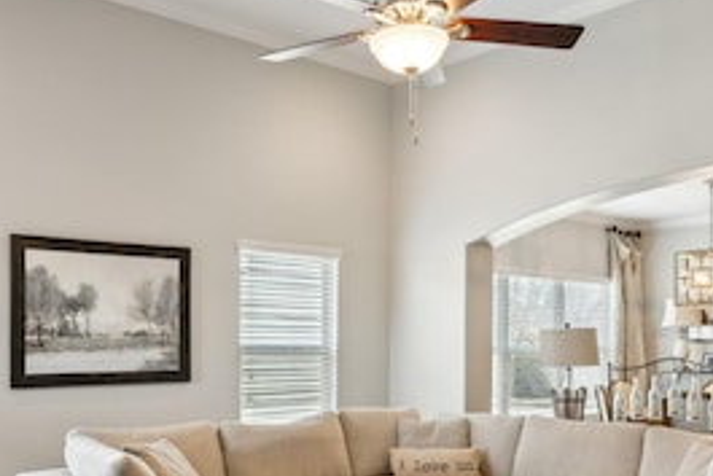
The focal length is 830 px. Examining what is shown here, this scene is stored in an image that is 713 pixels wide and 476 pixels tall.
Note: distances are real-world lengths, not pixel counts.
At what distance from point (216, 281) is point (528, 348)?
3918mm

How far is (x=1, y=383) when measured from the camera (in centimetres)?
481

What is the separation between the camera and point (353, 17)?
228 inches

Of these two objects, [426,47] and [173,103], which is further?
[173,103]

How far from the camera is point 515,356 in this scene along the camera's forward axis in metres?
8.27

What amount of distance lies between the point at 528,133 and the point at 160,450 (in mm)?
3305

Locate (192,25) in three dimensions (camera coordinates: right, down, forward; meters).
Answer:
(-1.10, -1.40, 5.85)

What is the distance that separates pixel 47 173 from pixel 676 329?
7.84 meters

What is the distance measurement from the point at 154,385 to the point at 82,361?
20.6 inches

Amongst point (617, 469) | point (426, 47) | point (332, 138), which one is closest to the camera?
point (426, 47)

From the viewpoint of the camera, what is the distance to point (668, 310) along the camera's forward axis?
9.29m

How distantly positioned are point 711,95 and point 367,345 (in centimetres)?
311

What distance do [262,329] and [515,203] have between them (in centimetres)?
202

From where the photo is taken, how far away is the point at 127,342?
532cm

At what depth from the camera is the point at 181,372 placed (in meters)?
5.53

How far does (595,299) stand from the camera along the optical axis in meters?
9.74

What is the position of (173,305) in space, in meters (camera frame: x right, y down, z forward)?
(-1.21, 0.46, 5.53)

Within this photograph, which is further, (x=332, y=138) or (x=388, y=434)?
(x=332, y=138)

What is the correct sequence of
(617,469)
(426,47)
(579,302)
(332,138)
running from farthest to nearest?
(579,302)
(332,138)
(617,469)
(426,47)

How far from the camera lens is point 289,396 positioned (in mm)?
6127

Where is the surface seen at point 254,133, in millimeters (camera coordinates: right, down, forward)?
(-725, -723, 6107)

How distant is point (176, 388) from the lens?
18.1 feet

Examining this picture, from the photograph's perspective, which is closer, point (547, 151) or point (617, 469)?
point (617, 469)
